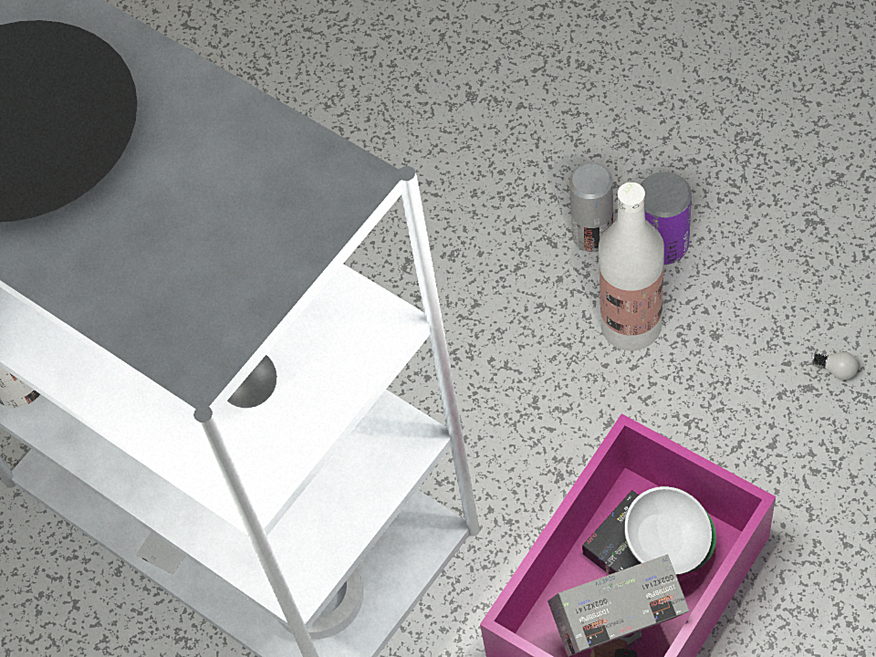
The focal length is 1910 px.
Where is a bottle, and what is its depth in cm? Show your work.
Position in the image: (630, 275)
Opposite edges: (599, 266), (662, 266)
Apparent size = 662 − 599 = 63 px
Actual size ≈ 7.3 cm
Depth = focal length × actual size ÷ apparent size = 1910 × 7.3 ÷ 63 = 221.3 cm
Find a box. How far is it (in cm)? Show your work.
Position in the image: (618, 605)
Opposite edges: (556, 627), (678, 583)
Apparent size = √((678 − 556)² + (627 − 583)²) = 130 px
Actual size ≈ 14.1 cm
Depth = focal length × actual size ÷ apparent size = 1910 × 14.1 ÷ 130 = 207.2 cm
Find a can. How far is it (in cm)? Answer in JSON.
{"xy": [590, 204], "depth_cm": 233.7}
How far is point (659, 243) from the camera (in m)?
2.21
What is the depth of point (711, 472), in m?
2.15
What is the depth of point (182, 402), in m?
1.52
